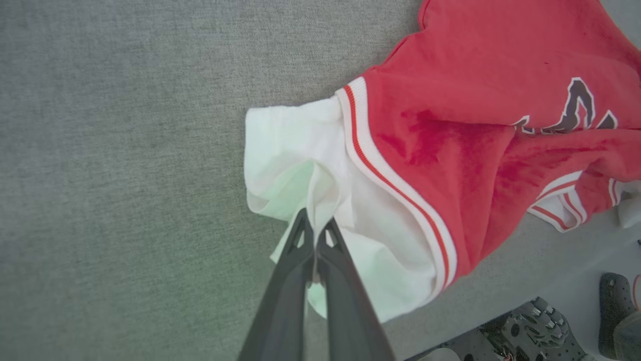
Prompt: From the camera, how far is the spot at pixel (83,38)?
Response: Somewhere near 0.117 meters.

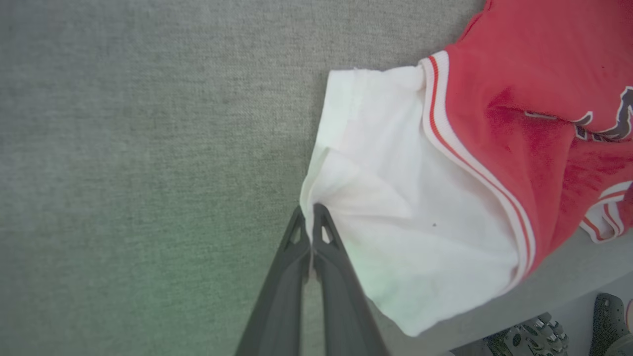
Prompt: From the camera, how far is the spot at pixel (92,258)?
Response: Somewhere near 0.102 meters.

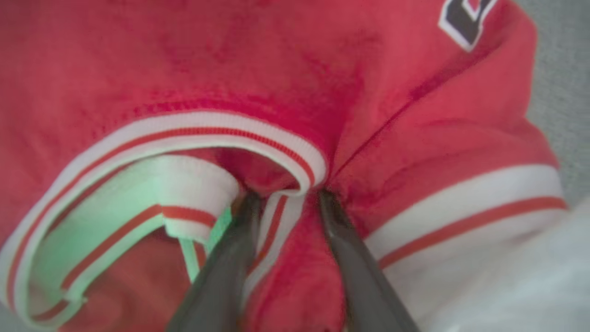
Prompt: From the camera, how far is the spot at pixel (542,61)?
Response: Somewhere near 0.103 meters.

